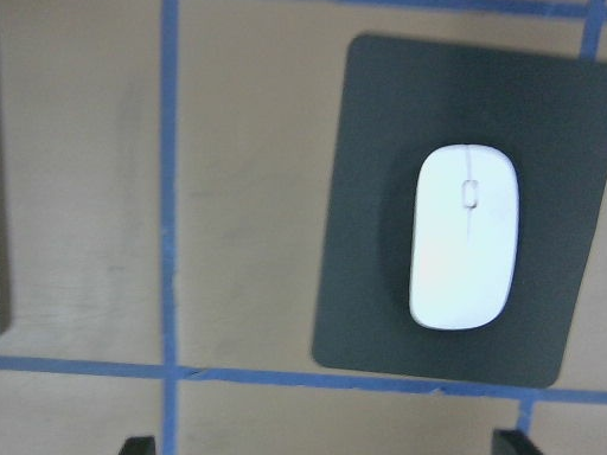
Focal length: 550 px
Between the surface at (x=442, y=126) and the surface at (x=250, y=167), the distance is 12 cm.
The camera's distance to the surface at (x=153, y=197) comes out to 33 cm.
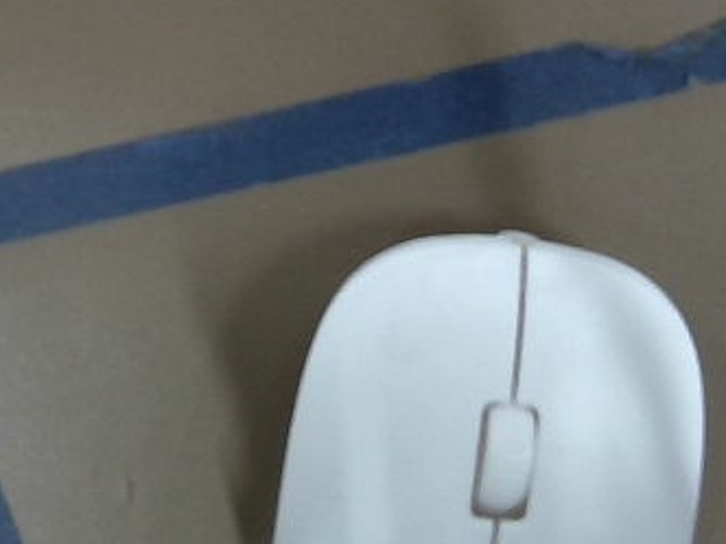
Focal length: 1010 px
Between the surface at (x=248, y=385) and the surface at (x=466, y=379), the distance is 4 cm.
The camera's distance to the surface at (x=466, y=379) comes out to 13 cm.
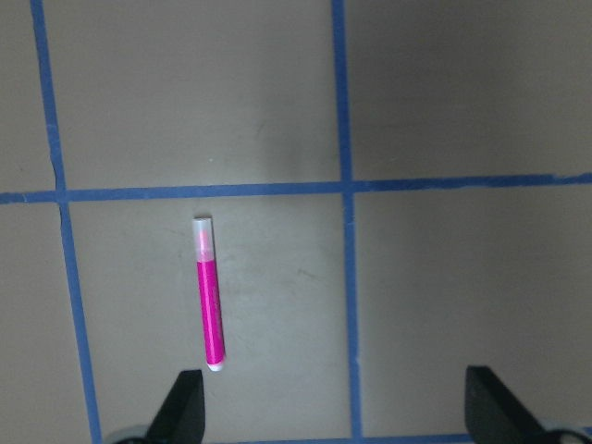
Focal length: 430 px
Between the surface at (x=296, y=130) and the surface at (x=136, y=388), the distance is 26 cm.
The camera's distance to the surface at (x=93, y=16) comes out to 32 cm.
